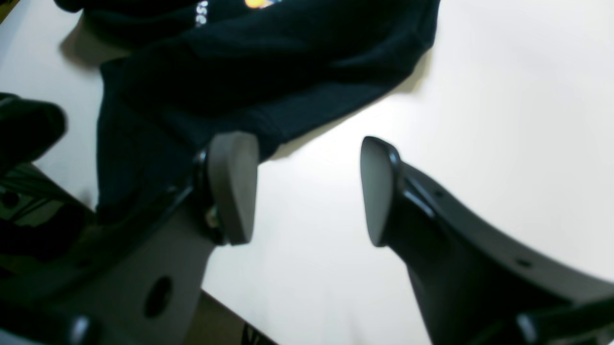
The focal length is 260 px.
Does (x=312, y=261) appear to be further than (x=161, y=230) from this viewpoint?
Yes

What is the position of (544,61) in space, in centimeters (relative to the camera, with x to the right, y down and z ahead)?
(21.7, -10.2, 23.8)

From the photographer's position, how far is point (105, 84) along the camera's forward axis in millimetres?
264

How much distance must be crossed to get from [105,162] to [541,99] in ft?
1.29

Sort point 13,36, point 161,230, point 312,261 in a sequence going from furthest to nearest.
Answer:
point 13,36
point 312,261
point 161,230

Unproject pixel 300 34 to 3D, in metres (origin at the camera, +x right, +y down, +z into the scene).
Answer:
(-0.006, -0.121, 0.230)

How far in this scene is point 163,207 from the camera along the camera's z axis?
7.2cm

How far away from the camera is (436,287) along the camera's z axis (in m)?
0.07

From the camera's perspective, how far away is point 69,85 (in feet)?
0.91

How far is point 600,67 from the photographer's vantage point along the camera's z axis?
9.08 inches

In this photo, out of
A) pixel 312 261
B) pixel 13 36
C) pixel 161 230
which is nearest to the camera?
pixel 161 230

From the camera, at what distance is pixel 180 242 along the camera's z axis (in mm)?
74

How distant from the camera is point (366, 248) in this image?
19.6 cm

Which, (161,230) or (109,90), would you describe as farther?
(109,90)

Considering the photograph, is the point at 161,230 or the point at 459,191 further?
the point at 459,191

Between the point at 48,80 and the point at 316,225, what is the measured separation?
0.33 m

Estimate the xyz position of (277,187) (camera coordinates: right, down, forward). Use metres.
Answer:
(-0.025, 0.012, 0.217)

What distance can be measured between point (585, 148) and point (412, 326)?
20.0 cm

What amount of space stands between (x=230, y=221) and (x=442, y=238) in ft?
0.20

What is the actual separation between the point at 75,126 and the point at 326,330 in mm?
301

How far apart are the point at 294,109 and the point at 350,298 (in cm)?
16.1

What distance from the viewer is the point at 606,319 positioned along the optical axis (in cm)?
3.9

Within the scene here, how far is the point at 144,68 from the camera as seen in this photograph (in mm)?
233
